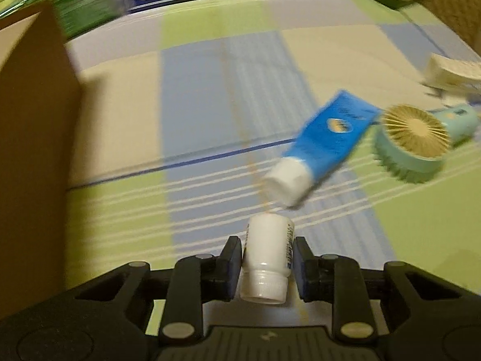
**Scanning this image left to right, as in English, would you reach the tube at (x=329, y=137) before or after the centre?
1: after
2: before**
1

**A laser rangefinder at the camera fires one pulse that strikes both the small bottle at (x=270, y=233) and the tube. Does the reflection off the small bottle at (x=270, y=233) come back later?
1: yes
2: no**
2

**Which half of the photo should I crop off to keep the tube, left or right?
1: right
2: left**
2

